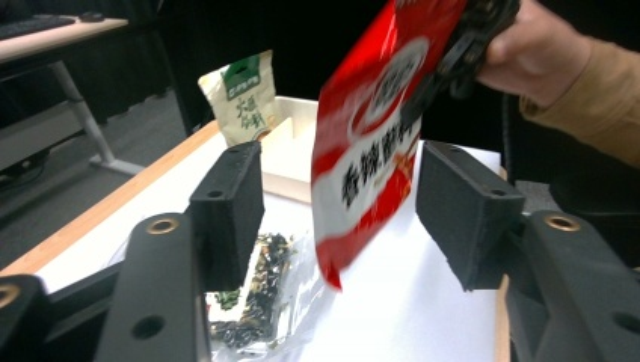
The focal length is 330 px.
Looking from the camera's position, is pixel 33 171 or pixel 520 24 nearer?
pixel 520 24

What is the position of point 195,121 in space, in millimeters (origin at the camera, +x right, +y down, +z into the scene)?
(-601, -289, 1575)

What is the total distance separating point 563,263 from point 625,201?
472mm

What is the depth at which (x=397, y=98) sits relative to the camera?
22.9 cm

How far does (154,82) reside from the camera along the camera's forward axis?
253.3 cm

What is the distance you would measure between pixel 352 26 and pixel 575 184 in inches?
22.57

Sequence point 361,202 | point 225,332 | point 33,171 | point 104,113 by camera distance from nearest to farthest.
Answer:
point 361,202
point 225,332
point 33,171
point 104,113

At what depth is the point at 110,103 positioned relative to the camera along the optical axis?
89.28 inches

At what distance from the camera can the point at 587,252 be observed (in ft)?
0.208

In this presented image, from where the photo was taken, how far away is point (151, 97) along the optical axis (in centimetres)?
254.7

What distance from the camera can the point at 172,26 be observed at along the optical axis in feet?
4.371

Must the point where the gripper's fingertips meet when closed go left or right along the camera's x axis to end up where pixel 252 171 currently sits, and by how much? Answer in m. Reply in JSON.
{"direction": "left", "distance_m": 0.025}

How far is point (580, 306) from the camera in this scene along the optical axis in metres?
0.052

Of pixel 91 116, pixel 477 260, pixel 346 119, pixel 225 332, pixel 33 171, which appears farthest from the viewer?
pixel 33 171

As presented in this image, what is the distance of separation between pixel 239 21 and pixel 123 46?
1.653 meters

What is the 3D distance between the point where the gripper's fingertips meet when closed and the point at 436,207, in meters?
0.035

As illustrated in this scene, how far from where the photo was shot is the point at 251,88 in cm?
48.5

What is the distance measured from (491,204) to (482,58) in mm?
235

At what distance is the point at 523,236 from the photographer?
3.15 inches

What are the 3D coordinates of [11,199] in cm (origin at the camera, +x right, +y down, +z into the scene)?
(-152.6, 9.1, 160.7)

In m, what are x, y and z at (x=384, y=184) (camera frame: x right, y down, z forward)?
(0.053, 0.003, 0.271)

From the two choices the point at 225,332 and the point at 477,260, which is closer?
the point at 477,260

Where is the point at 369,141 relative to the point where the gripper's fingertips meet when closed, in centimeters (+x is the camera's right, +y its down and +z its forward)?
(2.9, -2.3, 11.7)

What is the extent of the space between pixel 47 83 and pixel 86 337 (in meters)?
2.286

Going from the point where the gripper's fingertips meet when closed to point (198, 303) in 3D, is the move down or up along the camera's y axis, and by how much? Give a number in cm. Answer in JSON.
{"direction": "down", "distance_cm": 2.6}

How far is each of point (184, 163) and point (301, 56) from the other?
1.660 feet

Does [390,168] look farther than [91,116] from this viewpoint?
No
